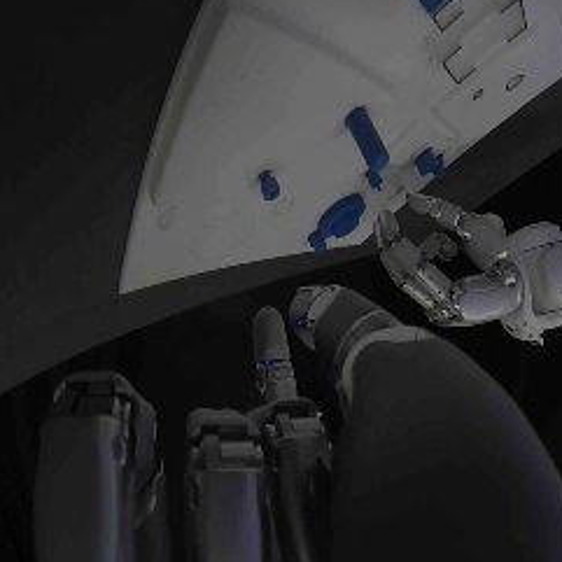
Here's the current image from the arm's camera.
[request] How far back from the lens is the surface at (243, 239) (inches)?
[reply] Around 12 inches
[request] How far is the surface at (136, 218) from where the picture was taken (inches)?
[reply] Around 8 inches
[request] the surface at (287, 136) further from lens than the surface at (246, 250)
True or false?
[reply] False
